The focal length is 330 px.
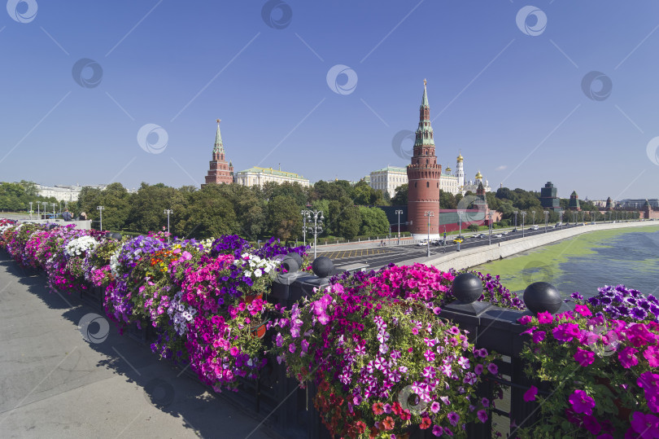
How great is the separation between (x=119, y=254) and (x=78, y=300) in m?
4.73

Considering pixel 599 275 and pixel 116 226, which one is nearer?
pixel 599 275

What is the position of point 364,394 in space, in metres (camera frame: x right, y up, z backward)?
(0.26, -1.30, -2.48)

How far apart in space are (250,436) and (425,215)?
59.7m

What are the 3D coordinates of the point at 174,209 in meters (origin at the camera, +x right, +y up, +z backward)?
(-23.44, 1.48, -50.50)

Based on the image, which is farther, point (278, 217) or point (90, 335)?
point (278, 217)

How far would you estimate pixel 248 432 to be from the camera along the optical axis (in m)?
3.80

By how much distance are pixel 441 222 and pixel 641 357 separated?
70780 mm

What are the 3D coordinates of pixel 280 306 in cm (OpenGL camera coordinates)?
(-59, -104, -400)

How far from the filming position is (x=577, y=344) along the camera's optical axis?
1980 mm

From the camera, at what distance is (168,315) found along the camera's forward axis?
465cm

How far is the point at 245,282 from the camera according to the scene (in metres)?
3.77

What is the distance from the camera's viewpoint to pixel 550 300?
2418mm

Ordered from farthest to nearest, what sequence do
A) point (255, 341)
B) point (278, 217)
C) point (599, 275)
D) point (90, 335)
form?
point (278, 217) → point (599, 275) → point (90, 335) → point (255, 341)

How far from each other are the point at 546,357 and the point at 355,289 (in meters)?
1.49

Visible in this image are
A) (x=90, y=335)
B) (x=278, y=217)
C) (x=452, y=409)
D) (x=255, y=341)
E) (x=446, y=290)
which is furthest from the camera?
(x=278, y=217)

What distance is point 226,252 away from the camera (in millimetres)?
4551

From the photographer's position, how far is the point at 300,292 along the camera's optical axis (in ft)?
12.3

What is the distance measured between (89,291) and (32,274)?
251 inches

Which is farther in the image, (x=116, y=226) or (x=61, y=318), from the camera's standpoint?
(x=116, y=226)

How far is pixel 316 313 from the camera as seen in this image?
9.58 ft

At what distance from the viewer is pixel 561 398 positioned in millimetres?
1889

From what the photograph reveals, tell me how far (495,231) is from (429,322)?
272ft
